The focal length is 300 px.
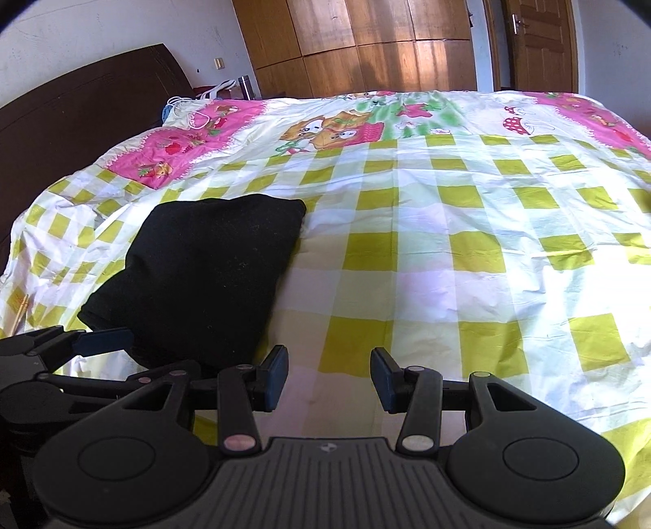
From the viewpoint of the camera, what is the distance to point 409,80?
179.9 centimetres

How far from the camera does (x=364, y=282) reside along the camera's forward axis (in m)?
0.28

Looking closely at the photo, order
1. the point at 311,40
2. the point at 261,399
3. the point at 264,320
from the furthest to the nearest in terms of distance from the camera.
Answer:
the point at 311,40
the point at 264,320
the point at 261,399

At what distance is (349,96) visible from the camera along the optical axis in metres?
1.06

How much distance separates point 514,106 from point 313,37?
70.80 inches

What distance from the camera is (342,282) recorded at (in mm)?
291

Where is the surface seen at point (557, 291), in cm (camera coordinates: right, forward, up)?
(21.6, 22.3, -0.9)

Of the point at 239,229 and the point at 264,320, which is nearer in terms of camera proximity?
the point at 264,320

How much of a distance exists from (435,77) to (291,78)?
3.601ft

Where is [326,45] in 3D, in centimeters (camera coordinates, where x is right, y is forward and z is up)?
(0.7, 173.6, 174.0)

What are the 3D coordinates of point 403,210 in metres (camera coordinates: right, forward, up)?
(0.094, 0.355, 0.087)

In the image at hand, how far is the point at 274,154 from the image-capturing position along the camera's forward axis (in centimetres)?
65.0

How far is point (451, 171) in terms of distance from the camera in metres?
0.41

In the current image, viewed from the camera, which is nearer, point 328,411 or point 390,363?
point 390,363

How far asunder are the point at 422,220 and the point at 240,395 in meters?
0.31

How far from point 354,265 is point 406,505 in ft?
0.89

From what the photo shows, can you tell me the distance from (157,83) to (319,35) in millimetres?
1310

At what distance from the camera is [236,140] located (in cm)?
84.6

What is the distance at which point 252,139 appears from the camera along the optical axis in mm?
823

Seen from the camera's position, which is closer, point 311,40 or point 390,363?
point 390,363

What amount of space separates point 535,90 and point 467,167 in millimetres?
2490

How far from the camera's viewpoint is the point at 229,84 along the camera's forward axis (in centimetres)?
142.9

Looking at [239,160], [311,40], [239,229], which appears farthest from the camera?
[311,40]
